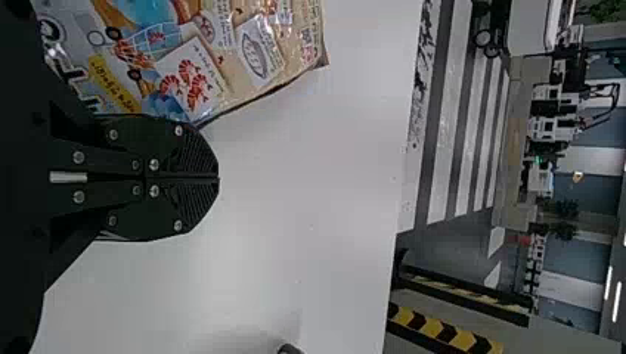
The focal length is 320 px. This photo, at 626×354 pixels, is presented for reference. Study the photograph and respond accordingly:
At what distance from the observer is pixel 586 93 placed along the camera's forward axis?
29.438 feet

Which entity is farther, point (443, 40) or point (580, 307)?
point (580, 307)

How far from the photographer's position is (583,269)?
37.555 ft

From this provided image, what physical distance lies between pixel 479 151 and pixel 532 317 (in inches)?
97.66

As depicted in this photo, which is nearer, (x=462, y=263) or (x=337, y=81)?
(x=337, y=81)

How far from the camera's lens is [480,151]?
4.355 meters

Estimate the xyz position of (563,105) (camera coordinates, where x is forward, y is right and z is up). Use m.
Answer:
(7.819, 6.032, 1.730)

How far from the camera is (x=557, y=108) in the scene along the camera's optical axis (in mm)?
7450

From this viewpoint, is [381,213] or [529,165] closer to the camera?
[381,213]

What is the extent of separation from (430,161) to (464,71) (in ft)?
3.926

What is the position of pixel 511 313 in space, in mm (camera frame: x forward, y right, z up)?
(1763, 1073, -766)

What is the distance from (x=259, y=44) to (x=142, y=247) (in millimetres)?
150

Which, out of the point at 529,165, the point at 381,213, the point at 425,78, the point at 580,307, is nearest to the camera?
the point at 381,213

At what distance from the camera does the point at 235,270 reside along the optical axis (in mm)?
267

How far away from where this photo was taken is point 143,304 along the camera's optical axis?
0.692 feet

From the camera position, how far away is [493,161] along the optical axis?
515.4cm

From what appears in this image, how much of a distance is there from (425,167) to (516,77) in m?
4.111

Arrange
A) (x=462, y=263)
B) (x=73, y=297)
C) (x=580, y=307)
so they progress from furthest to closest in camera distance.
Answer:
1. (x=580, y=307)
2. (x=462, y=263)
3. (x=73, y=297)

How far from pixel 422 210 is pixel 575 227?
12.304 m

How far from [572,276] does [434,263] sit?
11.946 m

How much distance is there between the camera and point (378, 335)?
0.510 meters

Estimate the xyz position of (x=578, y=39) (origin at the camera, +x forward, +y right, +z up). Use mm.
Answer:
(7109, 5808, 3059)

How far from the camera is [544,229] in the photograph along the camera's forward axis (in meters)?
12.114
